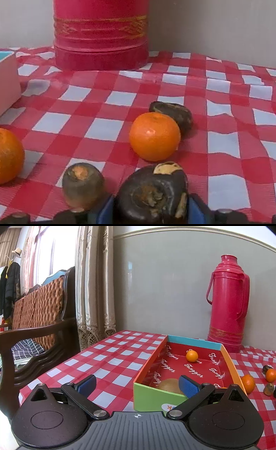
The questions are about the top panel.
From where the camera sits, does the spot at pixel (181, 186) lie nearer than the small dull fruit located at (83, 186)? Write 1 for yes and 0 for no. 1
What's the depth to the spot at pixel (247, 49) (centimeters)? Its depth is about 44.8 centimeters.
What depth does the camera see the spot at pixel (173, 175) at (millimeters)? It's about 136 millimeters away.
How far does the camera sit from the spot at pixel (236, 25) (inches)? Close to 17.1 inches.
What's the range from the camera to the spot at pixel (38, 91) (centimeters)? Around 31.3 centimeters.
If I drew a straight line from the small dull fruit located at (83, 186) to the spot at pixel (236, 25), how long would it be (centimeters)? roughly 40.3 centimeters
